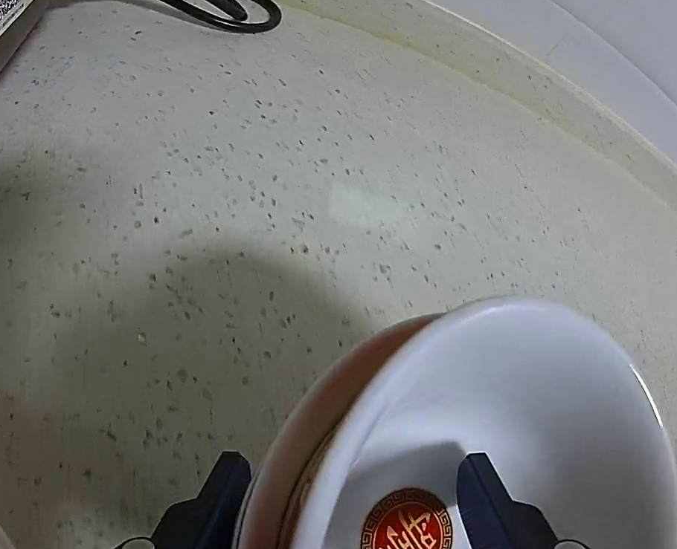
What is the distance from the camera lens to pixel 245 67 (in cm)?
23.4

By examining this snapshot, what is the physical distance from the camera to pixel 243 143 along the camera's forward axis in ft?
0.66

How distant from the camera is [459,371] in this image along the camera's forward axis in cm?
10.9

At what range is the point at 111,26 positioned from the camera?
21.8 cm

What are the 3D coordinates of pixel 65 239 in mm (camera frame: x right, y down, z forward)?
(-99, -16, 146)

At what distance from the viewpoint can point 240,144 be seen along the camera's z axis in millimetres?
201

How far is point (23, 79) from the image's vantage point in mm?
176

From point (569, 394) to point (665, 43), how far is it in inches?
14.40

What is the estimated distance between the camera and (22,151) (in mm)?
157

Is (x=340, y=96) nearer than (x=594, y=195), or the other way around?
(x=340, y=96)

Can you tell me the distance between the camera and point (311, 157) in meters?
0.21

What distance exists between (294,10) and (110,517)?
32.1 centimetres

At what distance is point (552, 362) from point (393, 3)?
288 millimetres

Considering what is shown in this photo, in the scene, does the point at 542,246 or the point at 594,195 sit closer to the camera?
the point at 542,246

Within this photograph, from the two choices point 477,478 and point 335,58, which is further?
point 335,58

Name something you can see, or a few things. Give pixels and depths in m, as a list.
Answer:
- speckled counter [285, 165]: 0.204 m
- red-banded white bowl [509, 425]: 0.124 m

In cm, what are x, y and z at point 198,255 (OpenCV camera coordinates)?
(-5.2, -0.8, 16.4)

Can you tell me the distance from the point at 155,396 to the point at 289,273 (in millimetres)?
69
